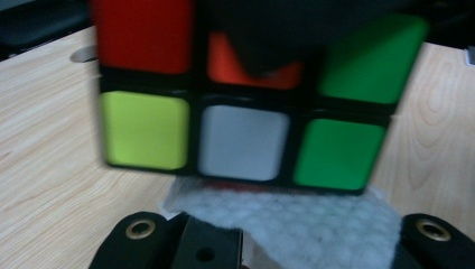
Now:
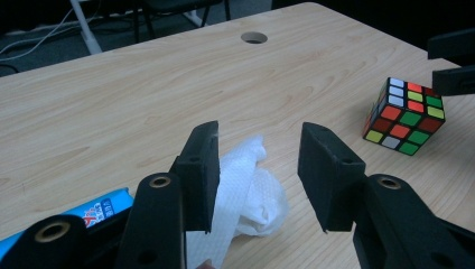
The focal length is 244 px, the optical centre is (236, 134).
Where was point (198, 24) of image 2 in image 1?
hidden
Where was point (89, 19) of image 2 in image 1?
out of view
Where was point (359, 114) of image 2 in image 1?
hidden
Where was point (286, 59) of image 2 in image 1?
hidden
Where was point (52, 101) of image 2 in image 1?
out of view
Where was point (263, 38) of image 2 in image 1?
hidden
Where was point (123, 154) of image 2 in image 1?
out of view
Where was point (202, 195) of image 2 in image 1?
on the gripper
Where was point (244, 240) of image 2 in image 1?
out of view
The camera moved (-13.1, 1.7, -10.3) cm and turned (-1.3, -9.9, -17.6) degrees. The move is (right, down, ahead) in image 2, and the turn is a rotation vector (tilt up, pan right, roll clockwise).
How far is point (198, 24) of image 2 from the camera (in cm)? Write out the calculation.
In image 1: hidden, so can't triangulate
Estimated depth ≈ 173.4 cm
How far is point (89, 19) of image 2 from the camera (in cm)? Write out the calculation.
In image 1: out of view, so can't triangulate
Estimated depth ≈ 170.6 cm
